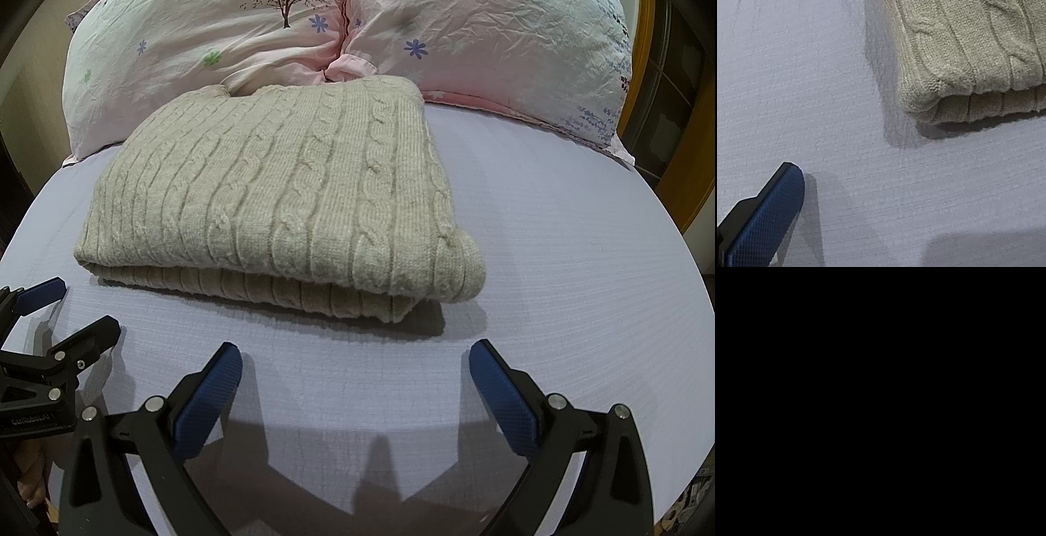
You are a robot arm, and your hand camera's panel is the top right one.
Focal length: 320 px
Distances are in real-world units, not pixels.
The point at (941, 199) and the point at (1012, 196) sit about 3 cm from each other.
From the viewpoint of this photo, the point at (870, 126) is 13 cm away.
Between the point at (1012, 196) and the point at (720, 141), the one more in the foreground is the point at (1012, 196).
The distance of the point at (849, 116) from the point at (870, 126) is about 1 cm.
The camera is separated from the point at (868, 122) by 13 cm.
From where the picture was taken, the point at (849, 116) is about 14 cm away.
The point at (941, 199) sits 12 cm from the camera.
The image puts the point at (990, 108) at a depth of 12 cm.
